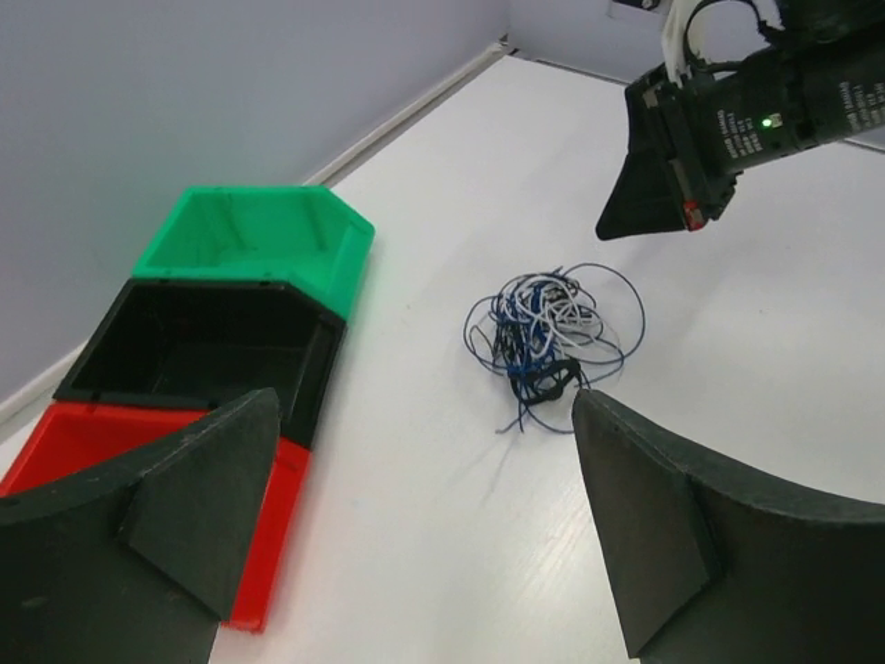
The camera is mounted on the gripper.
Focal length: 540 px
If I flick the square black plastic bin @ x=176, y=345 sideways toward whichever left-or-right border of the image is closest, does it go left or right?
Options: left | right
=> left
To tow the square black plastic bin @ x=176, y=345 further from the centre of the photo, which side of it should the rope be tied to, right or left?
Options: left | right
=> left
